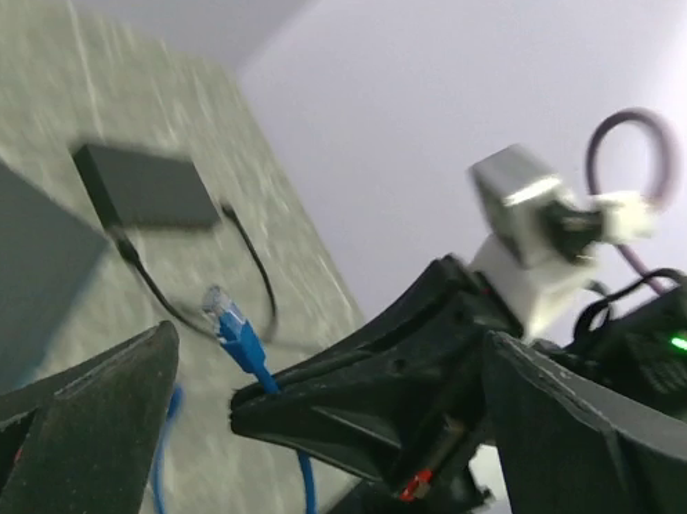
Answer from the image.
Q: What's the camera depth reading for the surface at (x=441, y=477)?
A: ~24.3 cm
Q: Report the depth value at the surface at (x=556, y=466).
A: ~9.2 cm
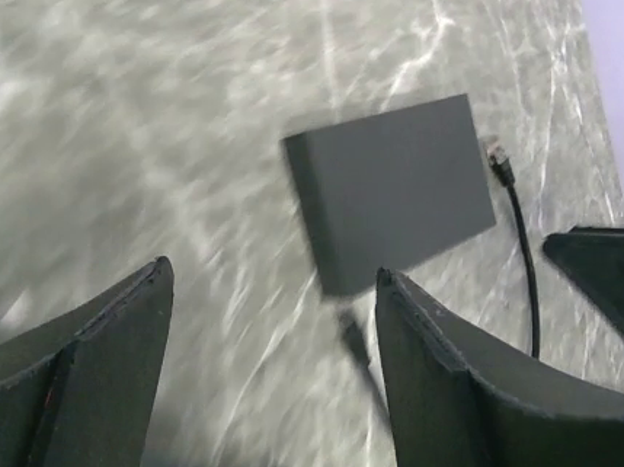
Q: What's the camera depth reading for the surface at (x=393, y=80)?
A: ~39.6 cm
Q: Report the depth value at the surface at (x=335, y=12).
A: ~36.4 cm
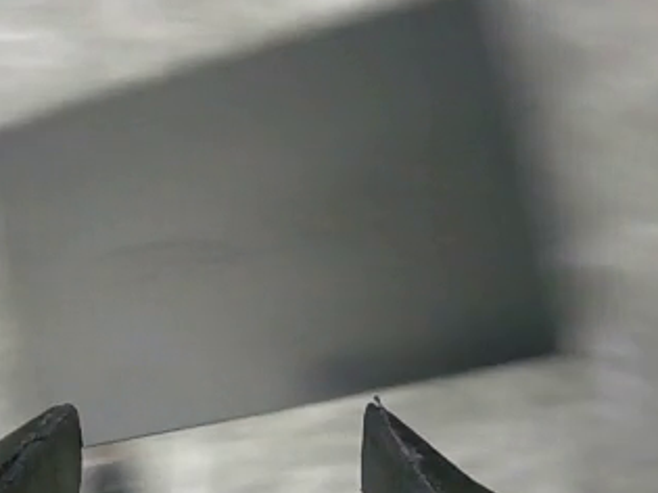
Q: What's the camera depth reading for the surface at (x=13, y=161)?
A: ~23.8 cm
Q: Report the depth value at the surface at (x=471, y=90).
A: ~21.5 cm
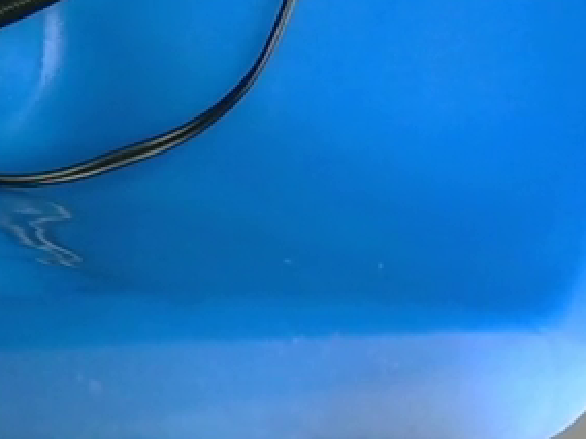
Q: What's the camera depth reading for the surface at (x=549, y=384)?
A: ~11.3 cm
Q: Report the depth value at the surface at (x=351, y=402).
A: ~8.7 cm
